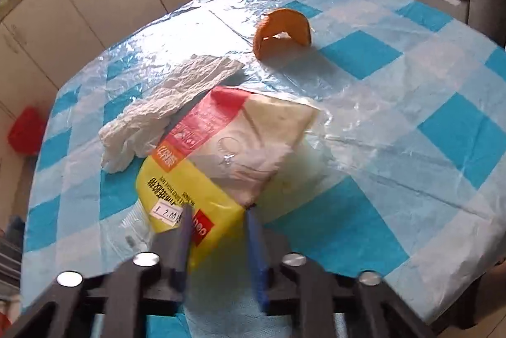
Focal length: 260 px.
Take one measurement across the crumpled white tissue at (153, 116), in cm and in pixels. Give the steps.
Physical size ≈ 15.0 cm
Edges: (101, 160), (226, 56)
Size in the image = sqrt((226 - 101)^2 + (160 - 56)^2) = 163 px
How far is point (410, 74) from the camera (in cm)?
14.5
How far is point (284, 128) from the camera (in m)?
0.115
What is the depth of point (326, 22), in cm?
22.5
